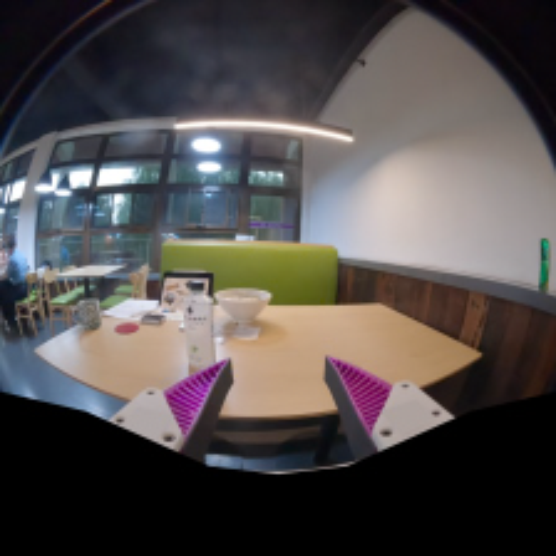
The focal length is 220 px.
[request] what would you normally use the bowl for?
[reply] it's normally used for holding or serving food.
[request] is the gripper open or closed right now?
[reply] it's open
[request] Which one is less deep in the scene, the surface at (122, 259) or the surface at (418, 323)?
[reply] surface at (418, 323)
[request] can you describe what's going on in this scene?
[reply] it's an indoor seating area that looks like a cafe, with a light wooden table in front of a green bench. a bowl, a white bottle, a cup and some papers are on the table. there are big windows behind, and more tables and chairs with a person sitting off to the left.
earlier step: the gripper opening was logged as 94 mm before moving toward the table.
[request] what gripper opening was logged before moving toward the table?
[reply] the gripper opening was logged as 94 mm.
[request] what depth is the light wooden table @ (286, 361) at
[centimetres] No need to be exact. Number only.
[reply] 51
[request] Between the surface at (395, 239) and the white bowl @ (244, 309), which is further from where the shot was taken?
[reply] surface at (395, 239)
